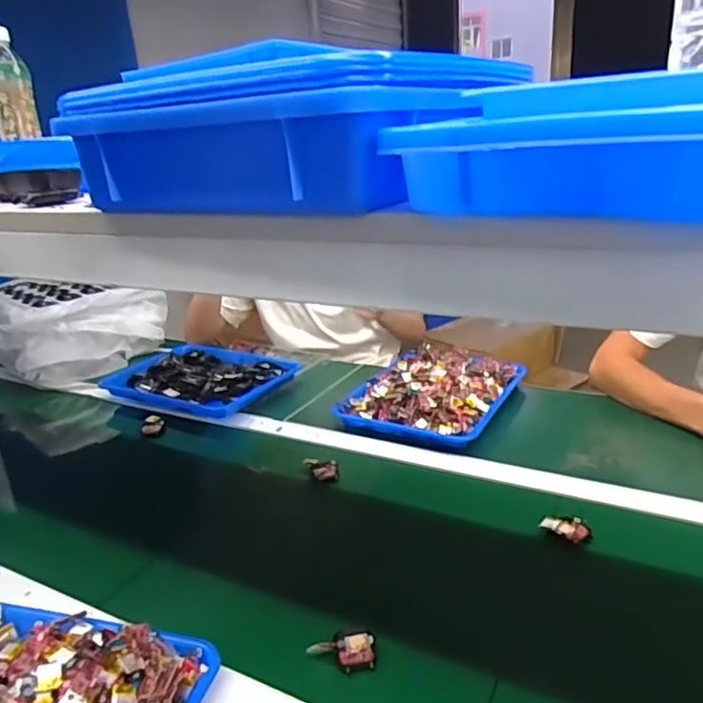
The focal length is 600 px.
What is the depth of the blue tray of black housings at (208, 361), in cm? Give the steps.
Edges: (99, 385), (299, 366)
Real size ≈ 39.9 cm
Size in the image = √((299 − 99)² + (385 − 366)²) = 201 px
Distance = focal length × real size / size in the image = 600 × 39.9 / 201 = 119.1 cm
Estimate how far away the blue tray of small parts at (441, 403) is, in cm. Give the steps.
Edges: (333, 416), (525, 369)
Real size ≈ 34.0 cm
Size in the image = √((525 − 333)² + (416 − 369)²) = 198 px
Distance = focal length × real size / size in the image = 600 × 34.0 / 198 = 103.0 cm
